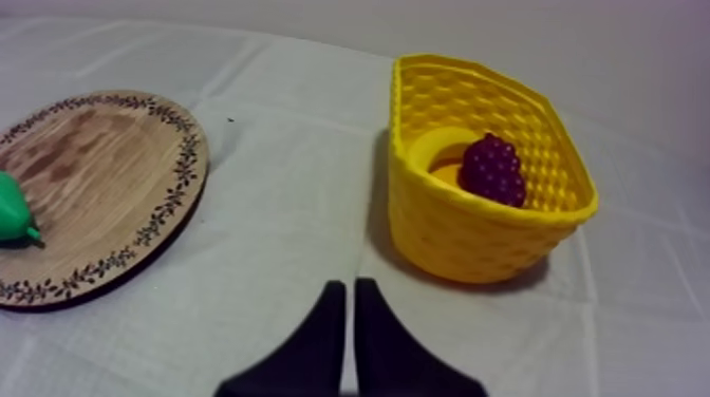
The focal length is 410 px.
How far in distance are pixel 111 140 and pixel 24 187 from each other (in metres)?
0.111

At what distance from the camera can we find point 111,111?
1.336 feet

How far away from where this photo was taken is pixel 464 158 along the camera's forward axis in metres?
0.402

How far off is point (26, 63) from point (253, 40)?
1.267 feet

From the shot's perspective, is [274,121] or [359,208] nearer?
[359,208]

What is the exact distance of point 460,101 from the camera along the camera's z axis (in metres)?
0.433

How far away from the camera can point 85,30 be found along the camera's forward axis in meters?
0.553

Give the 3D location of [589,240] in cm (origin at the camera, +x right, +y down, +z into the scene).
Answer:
(24.8, 4.5, 40.9)

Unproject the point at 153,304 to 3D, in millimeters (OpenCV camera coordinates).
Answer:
(-157, 77, 267)

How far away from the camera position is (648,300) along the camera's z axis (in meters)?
0.360

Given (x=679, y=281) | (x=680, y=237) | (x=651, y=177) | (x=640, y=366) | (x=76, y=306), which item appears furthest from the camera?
(x=651, y=177)

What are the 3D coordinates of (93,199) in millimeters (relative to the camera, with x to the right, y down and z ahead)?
(-252, -1, 319)

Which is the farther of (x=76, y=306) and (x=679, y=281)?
(x=679, y=281)

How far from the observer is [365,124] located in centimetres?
47.6

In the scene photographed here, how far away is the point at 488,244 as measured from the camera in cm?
28.6

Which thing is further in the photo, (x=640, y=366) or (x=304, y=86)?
(x=304, y=86)

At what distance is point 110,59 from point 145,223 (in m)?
0.353

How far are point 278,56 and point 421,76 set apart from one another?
0.253 meters

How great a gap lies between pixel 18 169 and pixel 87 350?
9.64 inches

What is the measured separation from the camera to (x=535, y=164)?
399mm

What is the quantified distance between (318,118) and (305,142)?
49mm

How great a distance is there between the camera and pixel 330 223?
35.8cm

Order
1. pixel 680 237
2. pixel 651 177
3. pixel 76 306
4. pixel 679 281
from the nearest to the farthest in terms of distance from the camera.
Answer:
pixel 76 306
pixel 679 281
pixel 680 237
pixel 651 177
